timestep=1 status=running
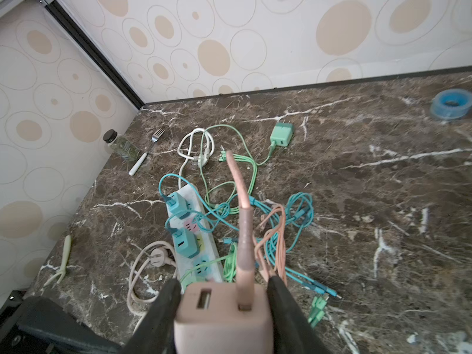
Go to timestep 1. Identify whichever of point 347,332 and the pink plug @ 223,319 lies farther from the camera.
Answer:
point 347,332
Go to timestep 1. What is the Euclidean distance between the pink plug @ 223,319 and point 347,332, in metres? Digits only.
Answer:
0.306
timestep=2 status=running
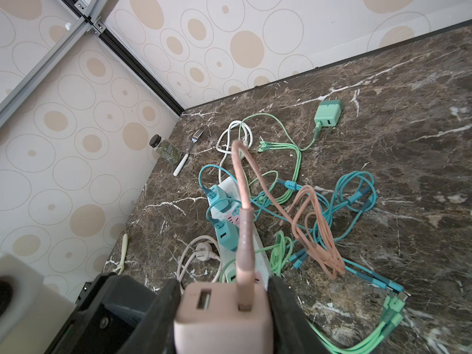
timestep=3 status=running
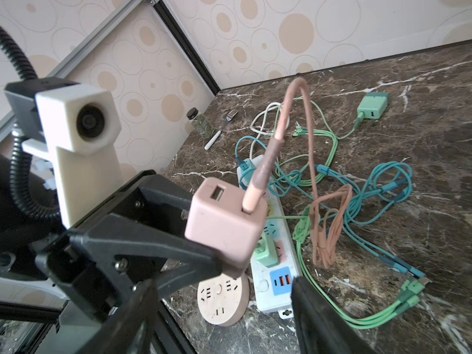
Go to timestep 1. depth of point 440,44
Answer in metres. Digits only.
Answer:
0.415
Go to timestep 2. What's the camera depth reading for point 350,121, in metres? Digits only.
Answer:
0.400
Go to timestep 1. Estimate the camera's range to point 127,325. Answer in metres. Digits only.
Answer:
0.392
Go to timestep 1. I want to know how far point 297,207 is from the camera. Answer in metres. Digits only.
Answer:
0.388
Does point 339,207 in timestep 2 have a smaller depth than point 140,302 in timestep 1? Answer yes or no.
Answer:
yes
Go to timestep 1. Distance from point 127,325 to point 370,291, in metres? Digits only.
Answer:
0.442
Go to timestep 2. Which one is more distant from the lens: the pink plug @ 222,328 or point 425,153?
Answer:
point 425,153
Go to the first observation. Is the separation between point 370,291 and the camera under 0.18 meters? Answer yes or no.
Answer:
no
